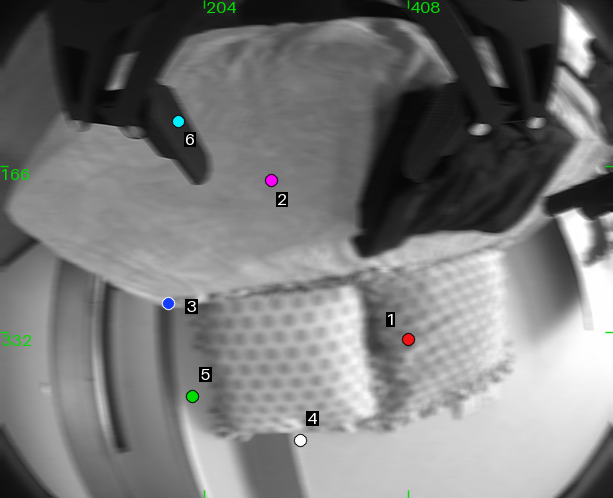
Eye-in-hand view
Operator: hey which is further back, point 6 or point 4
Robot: point 4
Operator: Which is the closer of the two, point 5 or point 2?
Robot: point 2
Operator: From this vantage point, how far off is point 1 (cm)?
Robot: 51.0
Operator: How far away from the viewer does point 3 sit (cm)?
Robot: 49.8
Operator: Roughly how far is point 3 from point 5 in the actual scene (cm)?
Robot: 33.5
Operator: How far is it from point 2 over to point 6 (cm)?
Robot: 14.2
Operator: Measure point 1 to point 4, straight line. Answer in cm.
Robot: 42.2
